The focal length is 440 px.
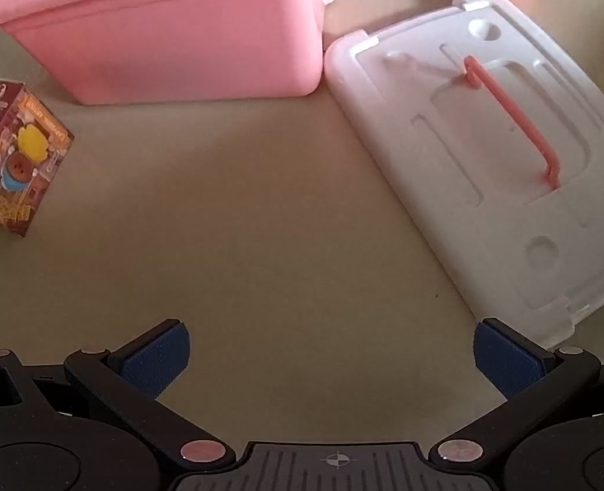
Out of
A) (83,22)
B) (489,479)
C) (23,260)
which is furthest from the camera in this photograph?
(23,260)

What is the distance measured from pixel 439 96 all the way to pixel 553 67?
108mm

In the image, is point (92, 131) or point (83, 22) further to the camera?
point (92, 131)

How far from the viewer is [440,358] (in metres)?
0.252

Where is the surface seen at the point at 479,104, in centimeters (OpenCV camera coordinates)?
(12.9, -10.2, 28.8)

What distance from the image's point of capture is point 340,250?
28.4 centimetres

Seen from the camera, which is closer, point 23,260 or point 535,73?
point 535,73

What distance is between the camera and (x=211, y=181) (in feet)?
1.032

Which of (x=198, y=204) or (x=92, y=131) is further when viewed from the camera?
(x=92, y=131)

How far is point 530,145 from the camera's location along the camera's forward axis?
0.894ft

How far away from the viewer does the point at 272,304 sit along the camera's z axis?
27.9cm

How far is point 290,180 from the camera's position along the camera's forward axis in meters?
0.305

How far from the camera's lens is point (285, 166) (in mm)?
310

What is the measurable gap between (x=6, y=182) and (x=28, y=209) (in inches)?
1.49

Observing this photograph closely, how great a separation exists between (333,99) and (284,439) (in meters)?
0.246

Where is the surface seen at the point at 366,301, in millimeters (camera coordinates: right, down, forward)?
(40, 35, 271)

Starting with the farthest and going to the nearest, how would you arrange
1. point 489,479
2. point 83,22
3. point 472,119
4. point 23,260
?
point 23,260
point 472,119
point 83,22
point 489,479

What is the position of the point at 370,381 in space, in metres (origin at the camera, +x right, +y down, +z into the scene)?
(0.040, 0.083, 0.254)

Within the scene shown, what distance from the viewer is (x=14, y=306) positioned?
309 mm

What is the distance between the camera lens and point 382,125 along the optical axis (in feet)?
0.950

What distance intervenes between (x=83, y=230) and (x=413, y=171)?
0.254 metres

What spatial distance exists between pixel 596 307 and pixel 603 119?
148mm

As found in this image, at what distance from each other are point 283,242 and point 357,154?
0.270 feet
